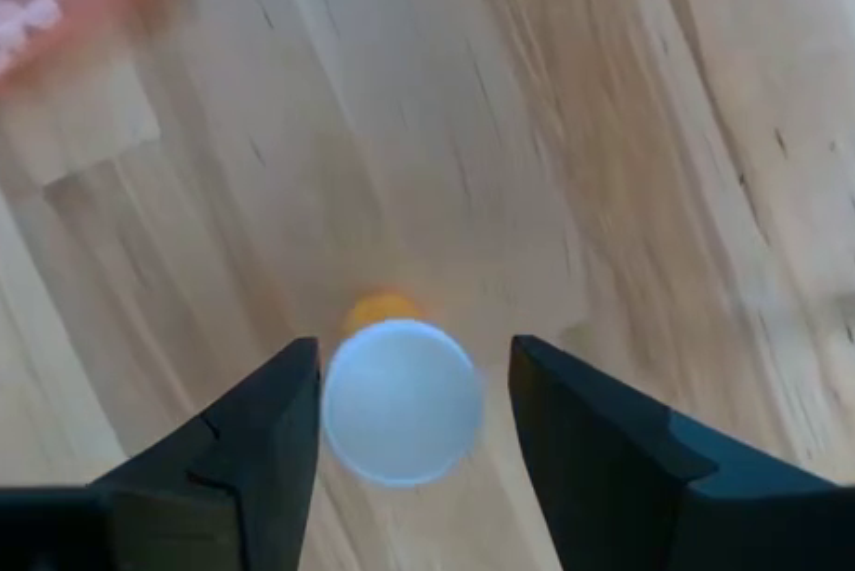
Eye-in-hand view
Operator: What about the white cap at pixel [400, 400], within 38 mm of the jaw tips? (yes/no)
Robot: Yes.
